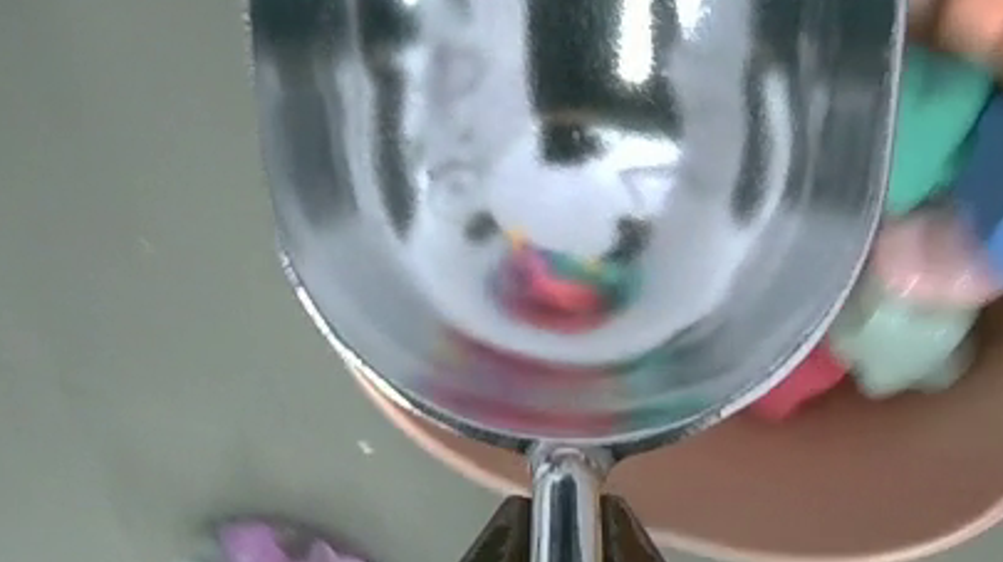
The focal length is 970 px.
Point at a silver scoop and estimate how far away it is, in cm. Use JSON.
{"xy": [578, 21], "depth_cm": 9.8}
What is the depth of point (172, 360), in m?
0.23
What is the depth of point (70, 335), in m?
0.24
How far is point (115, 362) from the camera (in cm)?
23.9
